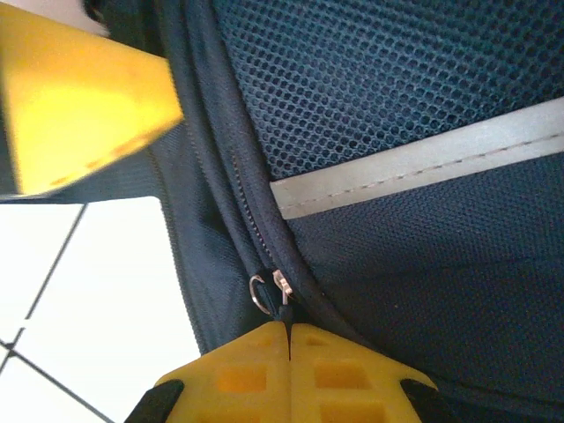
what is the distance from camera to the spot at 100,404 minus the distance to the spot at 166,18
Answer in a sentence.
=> Compared with the spot at 166,18, the spot at 100,404 is farther from the lens by 50 millimeters.
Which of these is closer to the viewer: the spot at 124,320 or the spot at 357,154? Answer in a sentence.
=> Of the spot at 124,320 and the spot at 357,154, the camera is closer to the spot at 357,154.
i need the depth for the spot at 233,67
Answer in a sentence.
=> The camera sees the spot at 233,67 at a depth of 99 millimeters.
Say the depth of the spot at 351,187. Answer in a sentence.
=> The depth at the spot at 351,187 is 94 millimeters.
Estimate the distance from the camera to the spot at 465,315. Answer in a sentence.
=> The distance between the lens and the spot at 465,315 is 93 millimeters.
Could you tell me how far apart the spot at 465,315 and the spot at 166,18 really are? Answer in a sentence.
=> The 3D distance between the spot at 465,315 and the spot at 166,18 comes to 122 millimeters.
